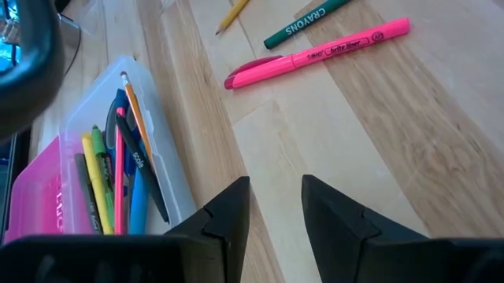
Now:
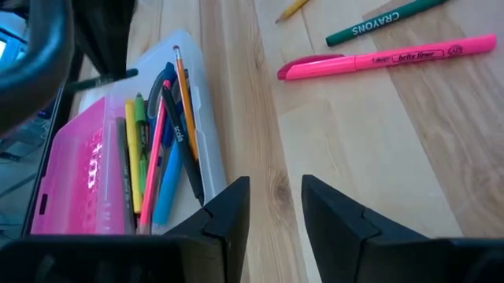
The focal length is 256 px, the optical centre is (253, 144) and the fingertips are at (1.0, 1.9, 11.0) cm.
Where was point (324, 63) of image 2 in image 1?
[266, 66]
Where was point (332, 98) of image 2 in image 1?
[279, 99]
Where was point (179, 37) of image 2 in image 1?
[124, 63]
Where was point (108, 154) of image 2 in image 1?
[70, 193]
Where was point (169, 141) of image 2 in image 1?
[132, 169]
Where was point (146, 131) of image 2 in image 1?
[107, 163]
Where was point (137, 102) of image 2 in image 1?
[94, 135]
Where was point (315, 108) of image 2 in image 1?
[265, 111]
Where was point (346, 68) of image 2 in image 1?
[286, 68]
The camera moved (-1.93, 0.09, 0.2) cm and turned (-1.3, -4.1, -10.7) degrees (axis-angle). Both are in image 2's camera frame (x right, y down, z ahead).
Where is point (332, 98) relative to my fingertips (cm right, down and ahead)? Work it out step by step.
Match in image 1: (279, 99)
Lens distortion: small
Without the rotation = (279, 99) rotated by (1.3, 4.1, 10.7) degrees = (306, 100)
Parallax in x = 306 - 332 = -26 px
Pixels from centre = 306 - 253 = 53 px
Depth = (focal length · move right - pixels from centre · move ahead) / parallax = (256 · (-1.93) - 53 · 0.2) / (-26) = (-494.08 - 10.6) / (-26) = -504.68 / (-26) = 19.4 cm
Right of the camera = (x - centre x) · depth / focal length = (332 - 253) · 19.4 / 256 = 6.0 cm
Down from the camera = (y - centre y) · depth / focal length = (98 - 144) · 19.4 / 256 = -3.5 cm
Offset = (right, down, depth) - fingertips = (6.0, -3.5, 19.4) - (1.0, 1.9, 11.0) = (5.0, -5.4, 8.4) cm
Between the fingers? no
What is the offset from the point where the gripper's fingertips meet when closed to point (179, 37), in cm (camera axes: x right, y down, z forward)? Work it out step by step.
Match in image 1: (124, 63)
Lens distortion: small
Without the rotation = (124, 63) rotated by (1.3, 4.1, 10.7) degrees = (162, 39)
Parallax in x = 162 - 179 = -17 px
Pixels from centre = 162 - 253 = -91 px
Depth = (focal length · move right - pixels from centre · move ahead) / parallax = (256 · (-1.93) - (-91) · 0.2) / (-17) = (-494.08 - (-18.2)) / (-17) = -475.88 / (-17) = 28.0 cm
Right of the camera = (x - centre x) · depth / focal length = (179 - 253) · 28.0 / 256 = -8.1 cm
Down from the camera = (y - centre y) · depth / focal length = (37 - 144) · 28.0 / 256 = -11.7 cm
Offset = (right, down, depth) - fingertips = (-8.1, -11.7, 28.0) - (1.0, 1.9, 11.0) = (-9.1, -13.6, 17.0) cm
Between the fingers? no
